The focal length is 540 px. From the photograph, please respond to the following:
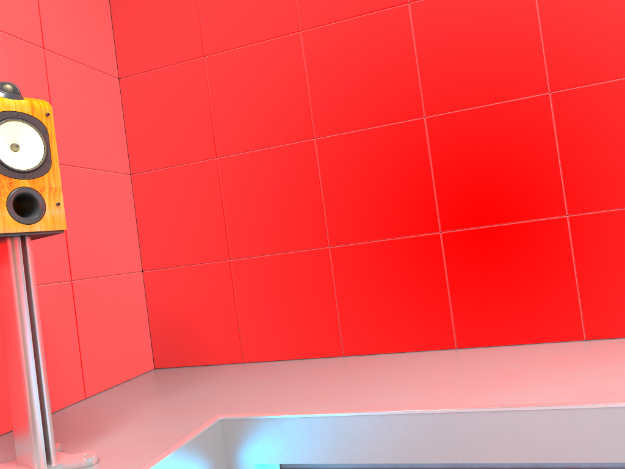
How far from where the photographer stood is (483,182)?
2255 millimetres

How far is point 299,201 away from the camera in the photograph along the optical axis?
2503 millimetres

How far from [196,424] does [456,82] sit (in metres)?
1.68

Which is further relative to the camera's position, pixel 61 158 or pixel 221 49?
pixel 221 49

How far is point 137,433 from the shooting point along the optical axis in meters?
1.70

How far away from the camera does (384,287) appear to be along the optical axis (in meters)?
2.39

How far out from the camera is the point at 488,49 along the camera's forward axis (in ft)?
7.36

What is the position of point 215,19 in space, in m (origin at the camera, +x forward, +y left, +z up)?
(2.62, 0.47, 1.04)

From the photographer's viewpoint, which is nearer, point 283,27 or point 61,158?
point 61,158

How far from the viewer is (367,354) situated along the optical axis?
2.42 m

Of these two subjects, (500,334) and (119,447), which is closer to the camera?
(119,447)

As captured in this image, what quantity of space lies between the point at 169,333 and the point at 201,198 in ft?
2.29

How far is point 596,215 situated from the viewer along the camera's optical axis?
83.8 inches

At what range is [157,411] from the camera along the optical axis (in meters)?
1.93

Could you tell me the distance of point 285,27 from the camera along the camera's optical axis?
251cm

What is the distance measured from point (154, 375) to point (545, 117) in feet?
6.85

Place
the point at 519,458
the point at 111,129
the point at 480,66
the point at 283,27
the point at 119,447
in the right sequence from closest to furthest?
the point at 519,458 → the point at 119,447 → the point at 480,66 → the point at 283,27 → the point at 111,129

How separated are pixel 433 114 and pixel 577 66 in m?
0.58

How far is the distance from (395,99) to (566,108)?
69 cm

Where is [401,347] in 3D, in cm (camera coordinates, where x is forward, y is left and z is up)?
(237, -39, -50)

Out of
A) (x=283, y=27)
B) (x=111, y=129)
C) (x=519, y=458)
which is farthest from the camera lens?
(x=111, y=129)

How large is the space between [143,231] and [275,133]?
2.82 feet

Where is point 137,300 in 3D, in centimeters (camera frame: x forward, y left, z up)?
(269, 87, -33)
